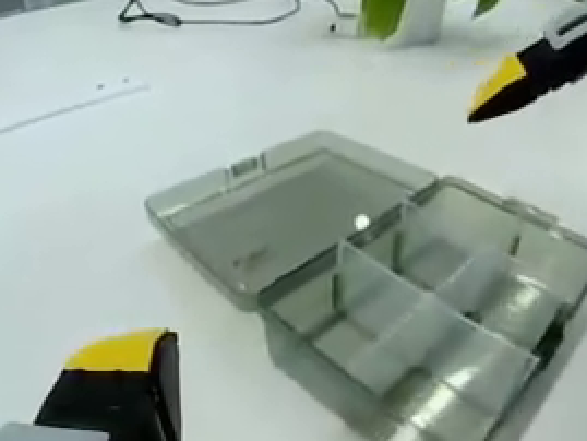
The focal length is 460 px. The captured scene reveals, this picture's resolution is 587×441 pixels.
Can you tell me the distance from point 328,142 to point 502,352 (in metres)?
0.226

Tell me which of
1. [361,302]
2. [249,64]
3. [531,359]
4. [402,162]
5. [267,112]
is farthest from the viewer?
[249,64]

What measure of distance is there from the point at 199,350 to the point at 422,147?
281 millimetres

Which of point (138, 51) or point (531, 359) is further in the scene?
point (138, 51)

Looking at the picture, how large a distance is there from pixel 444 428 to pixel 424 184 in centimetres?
16.5

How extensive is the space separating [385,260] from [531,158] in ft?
0.745

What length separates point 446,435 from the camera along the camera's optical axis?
0.630 ft

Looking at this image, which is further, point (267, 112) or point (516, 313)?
point (267, 112)

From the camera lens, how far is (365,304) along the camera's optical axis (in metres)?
0.258

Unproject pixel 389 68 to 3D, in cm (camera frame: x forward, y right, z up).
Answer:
(58.3, 12.5, 20.3)

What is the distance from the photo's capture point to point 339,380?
18.0cm

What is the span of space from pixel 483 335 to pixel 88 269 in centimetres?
23.5

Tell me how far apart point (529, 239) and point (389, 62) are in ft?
1.404

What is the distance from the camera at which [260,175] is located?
324 mm

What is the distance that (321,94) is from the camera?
19.84 inches

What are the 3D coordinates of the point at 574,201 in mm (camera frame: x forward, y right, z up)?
(339, 236, 9)

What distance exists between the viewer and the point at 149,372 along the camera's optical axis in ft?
0.312

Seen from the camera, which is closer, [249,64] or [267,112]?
[267,112]

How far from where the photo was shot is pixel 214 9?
83.1 centimetres

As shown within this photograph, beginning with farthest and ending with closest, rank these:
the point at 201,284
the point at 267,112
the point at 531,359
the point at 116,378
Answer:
the point at 267,112, the point at 201,284, the point at 531,359, the point at 116,378

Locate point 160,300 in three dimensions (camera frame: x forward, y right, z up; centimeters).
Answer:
(26.4, -8.0, -4.8)

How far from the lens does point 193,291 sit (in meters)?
0.271

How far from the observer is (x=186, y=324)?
9.86 inches
